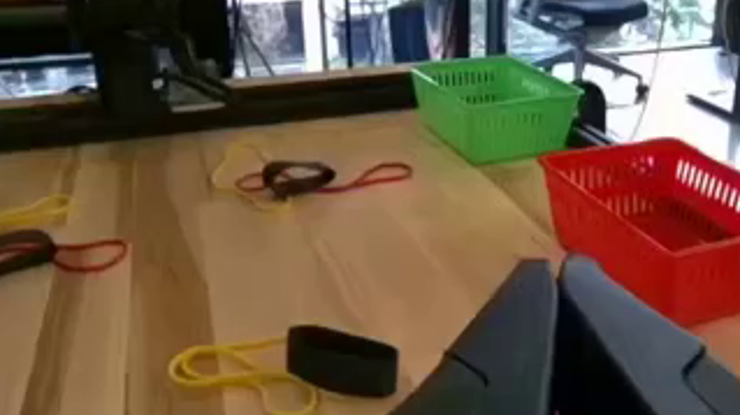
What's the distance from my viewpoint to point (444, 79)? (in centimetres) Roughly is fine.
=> The range from the camera to point (444, 79) is 74 centimetres.
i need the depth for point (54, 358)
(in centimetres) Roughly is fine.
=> The range from the camera to point (54, 358) is 42 centimetres.
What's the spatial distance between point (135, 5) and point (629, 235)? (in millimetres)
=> The estimated distance from point (629, 235) to point (135, 5) is 468 millimetres.
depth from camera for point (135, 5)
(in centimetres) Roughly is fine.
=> Point (135, 5) lies at roughly 66 centimetres from the camera.
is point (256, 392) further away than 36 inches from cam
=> No
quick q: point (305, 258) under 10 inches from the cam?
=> No
